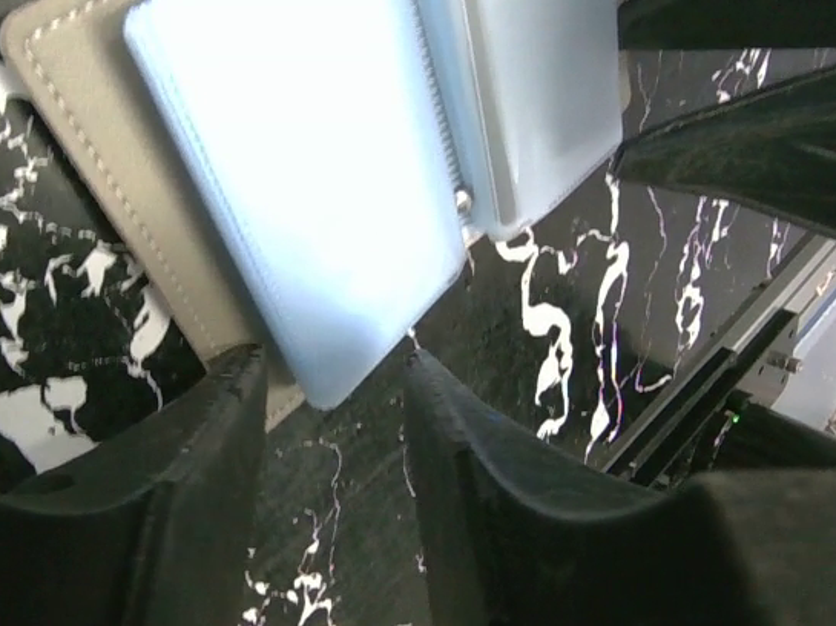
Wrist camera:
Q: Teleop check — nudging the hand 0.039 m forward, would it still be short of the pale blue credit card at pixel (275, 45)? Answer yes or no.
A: No.
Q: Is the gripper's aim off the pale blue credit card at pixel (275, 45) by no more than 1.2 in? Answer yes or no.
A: No.
